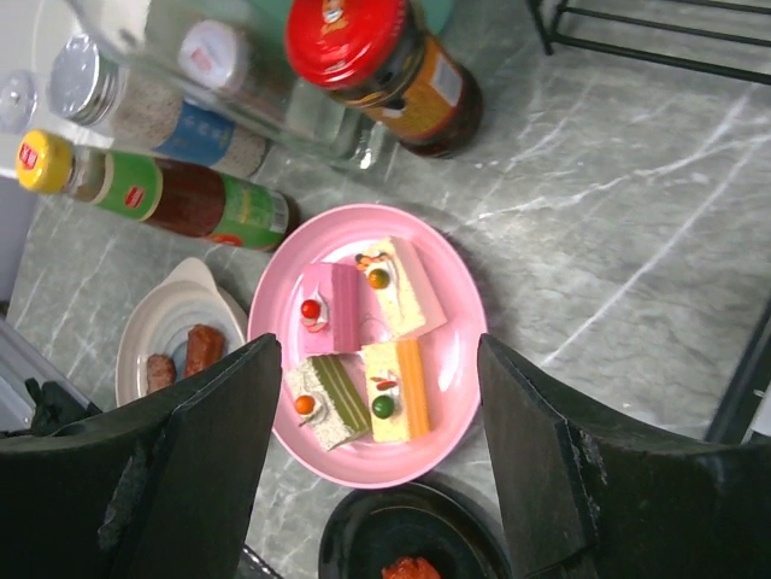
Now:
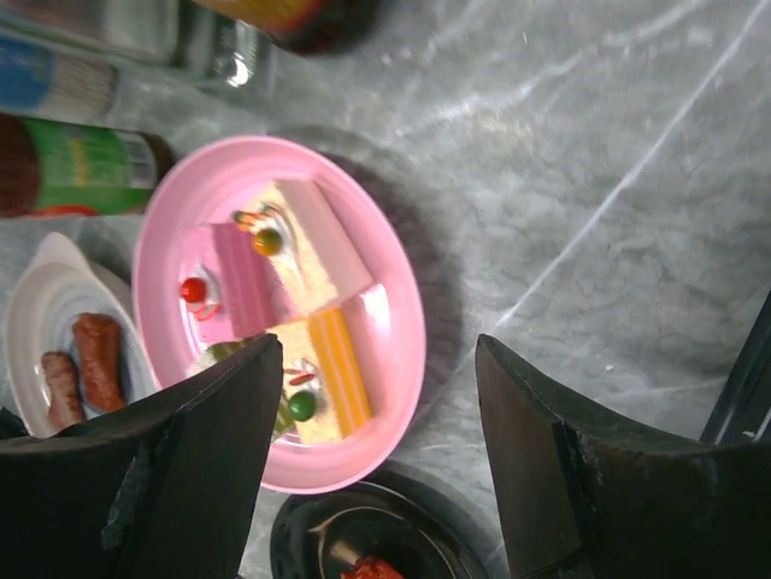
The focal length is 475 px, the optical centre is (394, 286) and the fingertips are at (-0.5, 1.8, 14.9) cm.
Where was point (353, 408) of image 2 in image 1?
[419, 418]
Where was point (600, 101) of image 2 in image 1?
[630, 211]
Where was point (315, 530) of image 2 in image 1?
[366, 526]
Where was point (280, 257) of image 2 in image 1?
[385, 291]
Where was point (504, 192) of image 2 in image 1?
[555, 266]
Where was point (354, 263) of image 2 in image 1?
[435, 306]
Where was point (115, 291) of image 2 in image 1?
[232, 308]
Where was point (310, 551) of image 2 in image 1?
[357, 547]
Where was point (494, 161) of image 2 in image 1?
[550, 243]
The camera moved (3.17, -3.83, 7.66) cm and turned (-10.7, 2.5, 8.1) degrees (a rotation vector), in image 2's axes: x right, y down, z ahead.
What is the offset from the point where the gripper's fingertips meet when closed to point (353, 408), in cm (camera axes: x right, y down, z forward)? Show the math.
Match in image 1: (419, 418)
Lens distortion: small
With the camera's turn undone = (419, 418) rotated by (10.7, -2.5, -8.1) degrees = (409, 323)
Parallax in y = 323 - 408 = -85 px
Pixels from centre = 323 - 286 = 37 px
Depth = (focal length · move down - pixels from centre · move ahead) / parallax = (475 · (-3.83) - 37 · 7.66) / (-85) = (-1819.25 - 283.42) / (-85) = -2102.67 / (-85) = 24.7 cm
Right of the camera = (x - centre x) · depth / focal length = (353 - 394) · 24.7 / 475 = -2.1 cm
Down from the camera = (y - centre y) · depth / focal length = (408 - 286) · 24.7 / 475 = 6.3 cm
From the fingertips = (right, down, depth) - fingertips = (-2.1, 6.3, 24.7) - (-0.5, 1.8, 14.9) = (-1.6, 4.5, 9.8) cm
Between the fingers? no
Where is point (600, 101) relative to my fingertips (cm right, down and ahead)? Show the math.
Match in image 1: (630, 211)
Lens distortion: small
With the camera's turn undone = (630, 211) rotated by (10.7, -2.5, -8.1) degrees = (597, 86)
Parallax in y = 86 - 101 = -15 px
Pixels from centre = 86 - 286 = -200 px
Depth = (focal length · move down - pixels from centre · move ahead) / parallax = (475 · (-3.83) - (-200) · 7.66) / (-15) = (-1819.25 - (-1532)) / (-15) = -287.25 / (-15) = 19.1 cm
Right of the camera ≈ 8.4 cm
Down from the camera ≈ -7.5 cm
From the fingertips = (right, down, depth) - fingertips = (8.4, -7.5, 19.1) - (-0.5, 1.8, 14.9) = (8.9, -9.3, 4.2) cm
Between the fingers? no
